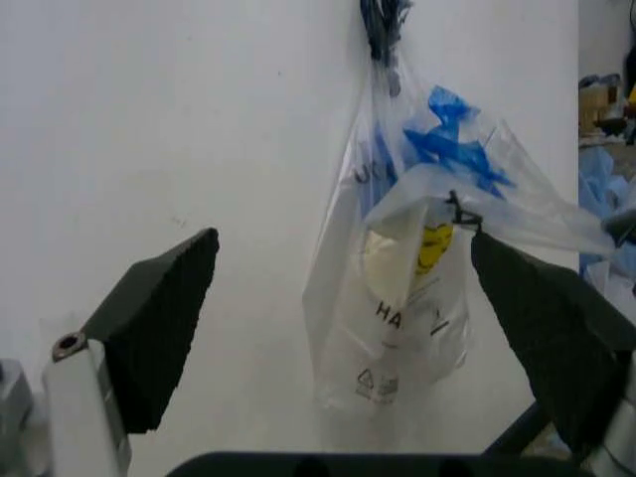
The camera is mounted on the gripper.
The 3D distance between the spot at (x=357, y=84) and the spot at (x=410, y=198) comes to 13.7 centimeters.
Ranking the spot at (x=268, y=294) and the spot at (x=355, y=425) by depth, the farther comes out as the spot at (x=355, y=425).
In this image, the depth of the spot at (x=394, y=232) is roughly 34.6 centimeters.
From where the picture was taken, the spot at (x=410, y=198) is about 31.8 centimeters away.
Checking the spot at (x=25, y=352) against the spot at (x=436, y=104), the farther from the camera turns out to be the spot at (x=436, y=104).
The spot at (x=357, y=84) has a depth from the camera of 38.8 centimeters.
